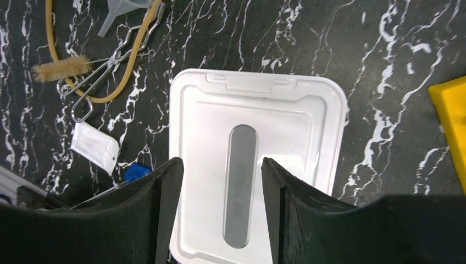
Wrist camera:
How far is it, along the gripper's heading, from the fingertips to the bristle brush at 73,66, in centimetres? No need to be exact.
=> around 22 centimeters
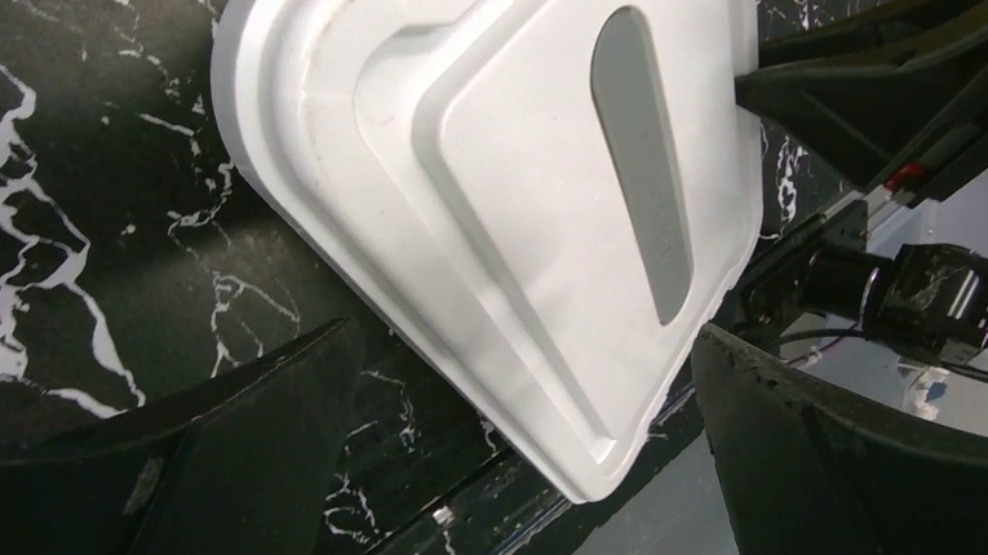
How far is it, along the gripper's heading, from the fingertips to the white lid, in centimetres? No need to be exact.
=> around 5 centimeters
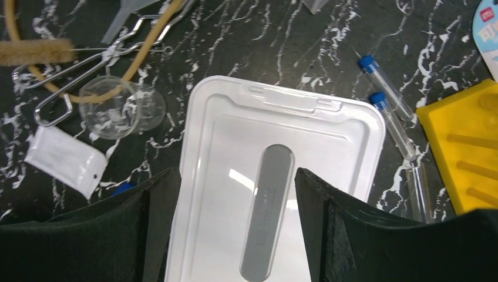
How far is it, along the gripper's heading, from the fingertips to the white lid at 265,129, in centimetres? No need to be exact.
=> around 11 centimeters
